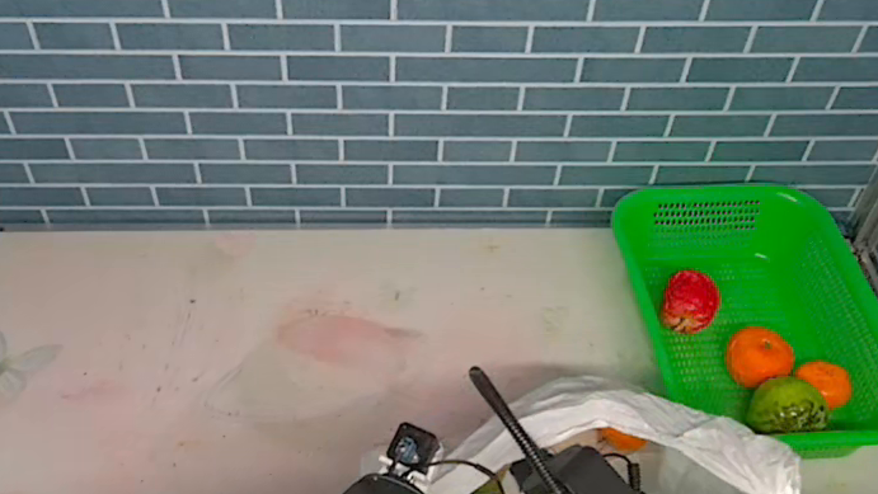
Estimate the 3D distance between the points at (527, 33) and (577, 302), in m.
0.342
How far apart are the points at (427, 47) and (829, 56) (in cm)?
46.5
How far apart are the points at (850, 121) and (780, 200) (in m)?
0.128
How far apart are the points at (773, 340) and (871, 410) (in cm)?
12.4
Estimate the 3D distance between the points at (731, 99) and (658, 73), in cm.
10.4
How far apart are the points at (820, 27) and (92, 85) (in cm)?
83.9
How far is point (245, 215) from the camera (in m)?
1.269
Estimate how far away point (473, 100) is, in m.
1.127
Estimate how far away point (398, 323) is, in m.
1.157
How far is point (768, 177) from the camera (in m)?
1.218
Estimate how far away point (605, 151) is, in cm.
118.9
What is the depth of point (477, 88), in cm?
111.5
